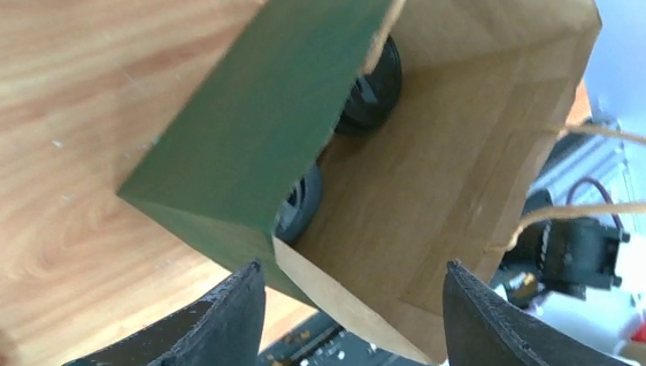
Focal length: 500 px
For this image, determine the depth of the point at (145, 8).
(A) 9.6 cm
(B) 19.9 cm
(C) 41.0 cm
(C)
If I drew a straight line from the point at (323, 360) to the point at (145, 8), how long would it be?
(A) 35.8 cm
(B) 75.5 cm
(A)
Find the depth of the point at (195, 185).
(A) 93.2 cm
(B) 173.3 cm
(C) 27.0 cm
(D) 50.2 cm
(C)
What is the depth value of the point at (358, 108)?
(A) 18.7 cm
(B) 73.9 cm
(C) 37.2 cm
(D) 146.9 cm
(C)
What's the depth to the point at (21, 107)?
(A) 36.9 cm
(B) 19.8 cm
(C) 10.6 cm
(A)
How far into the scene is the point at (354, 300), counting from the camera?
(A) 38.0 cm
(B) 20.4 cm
(B)
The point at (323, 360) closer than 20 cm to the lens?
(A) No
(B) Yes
(A)
